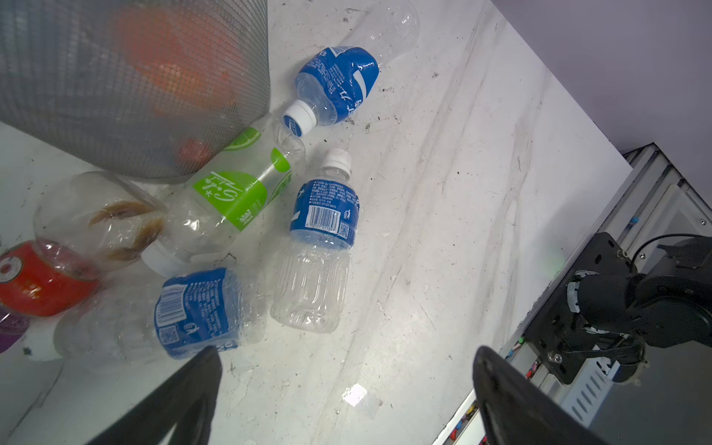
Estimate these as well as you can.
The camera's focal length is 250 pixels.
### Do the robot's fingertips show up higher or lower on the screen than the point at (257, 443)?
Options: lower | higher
higher

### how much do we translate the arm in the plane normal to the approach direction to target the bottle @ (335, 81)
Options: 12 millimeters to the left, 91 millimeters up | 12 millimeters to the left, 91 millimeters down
12 millimeters to the left, 91 millimeters up

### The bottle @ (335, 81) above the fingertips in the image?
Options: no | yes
yes

